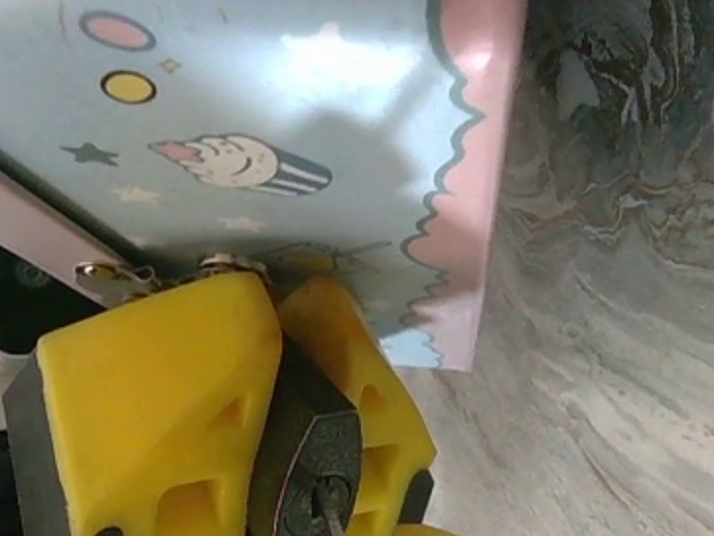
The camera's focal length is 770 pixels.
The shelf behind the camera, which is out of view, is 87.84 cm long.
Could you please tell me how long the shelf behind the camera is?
The shelf behind the camera is 87.84 cm long.

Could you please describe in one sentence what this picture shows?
A gripper with yellow fingers is reaching toward small shiny metal pieces beside a pale blue and pink item printed with cartoon sweets and stars, on a grey swirl-patterned surface.

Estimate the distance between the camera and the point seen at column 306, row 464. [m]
0.108 meters

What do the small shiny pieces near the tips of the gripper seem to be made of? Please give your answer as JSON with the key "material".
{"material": "metal"}

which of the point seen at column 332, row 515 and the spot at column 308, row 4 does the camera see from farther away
the point seen at column 332, row 515

